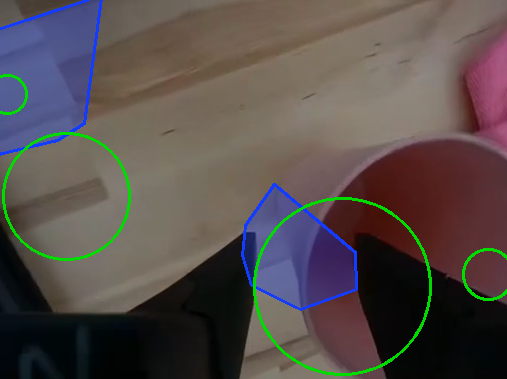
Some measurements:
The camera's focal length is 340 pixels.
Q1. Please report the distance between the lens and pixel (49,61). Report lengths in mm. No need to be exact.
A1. 174 millimetres

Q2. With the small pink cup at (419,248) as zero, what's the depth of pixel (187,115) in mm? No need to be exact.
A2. 40 millimetres

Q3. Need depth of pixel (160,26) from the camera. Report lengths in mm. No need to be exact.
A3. 177 millimetres

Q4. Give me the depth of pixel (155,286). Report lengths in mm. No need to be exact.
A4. 200 millimetres

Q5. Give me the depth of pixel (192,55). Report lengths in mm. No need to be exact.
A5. 181 millimetres

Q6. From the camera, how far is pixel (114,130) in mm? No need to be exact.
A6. 183 millimetres

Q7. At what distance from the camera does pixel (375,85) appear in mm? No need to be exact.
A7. 194 millimetres

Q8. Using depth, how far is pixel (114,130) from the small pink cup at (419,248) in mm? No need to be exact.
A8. 160 millimetres

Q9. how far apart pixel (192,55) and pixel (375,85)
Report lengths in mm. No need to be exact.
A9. 104 millimetres

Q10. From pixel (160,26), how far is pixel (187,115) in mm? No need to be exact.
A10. 46 millimetres

